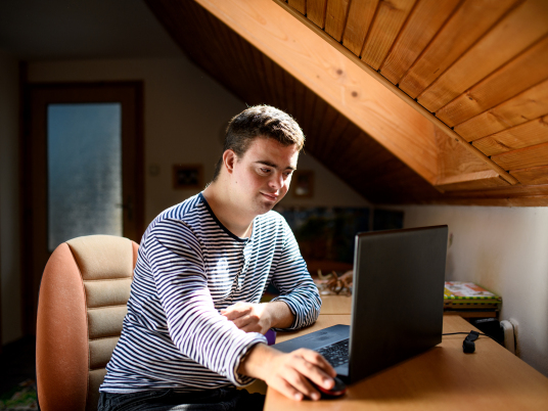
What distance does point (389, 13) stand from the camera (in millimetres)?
876

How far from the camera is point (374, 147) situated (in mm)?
2033

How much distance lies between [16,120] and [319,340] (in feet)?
12.0

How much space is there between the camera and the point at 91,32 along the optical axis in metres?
3.12

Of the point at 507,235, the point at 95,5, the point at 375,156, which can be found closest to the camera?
the point at 507,235

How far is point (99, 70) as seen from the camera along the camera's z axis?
376 cm

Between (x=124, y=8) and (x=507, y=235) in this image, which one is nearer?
(x=507, y=235)

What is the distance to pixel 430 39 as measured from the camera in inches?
34.7

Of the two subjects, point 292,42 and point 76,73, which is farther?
point 76,73

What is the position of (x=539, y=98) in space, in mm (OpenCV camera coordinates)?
(528, -213, 847)

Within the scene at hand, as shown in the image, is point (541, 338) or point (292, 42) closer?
point (541, 338)

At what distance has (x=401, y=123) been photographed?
1665 mm

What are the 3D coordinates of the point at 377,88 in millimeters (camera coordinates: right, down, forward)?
(405, -458, 1651)

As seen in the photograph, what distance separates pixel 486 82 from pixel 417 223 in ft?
5.61

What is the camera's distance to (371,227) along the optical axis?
3813 millimetres

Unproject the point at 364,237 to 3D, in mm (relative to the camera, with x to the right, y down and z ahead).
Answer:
(171, 61, 797)

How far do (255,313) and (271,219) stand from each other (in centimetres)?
36

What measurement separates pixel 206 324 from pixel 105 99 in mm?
3405

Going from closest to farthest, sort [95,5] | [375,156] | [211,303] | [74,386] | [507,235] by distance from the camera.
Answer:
[211,303], [74,386], [507,235], [375,156], [95,5]

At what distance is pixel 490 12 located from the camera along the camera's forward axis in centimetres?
70

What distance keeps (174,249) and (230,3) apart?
1.13 metres

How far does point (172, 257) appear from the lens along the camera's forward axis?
0.98 metres

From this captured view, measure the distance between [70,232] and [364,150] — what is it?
2880mm
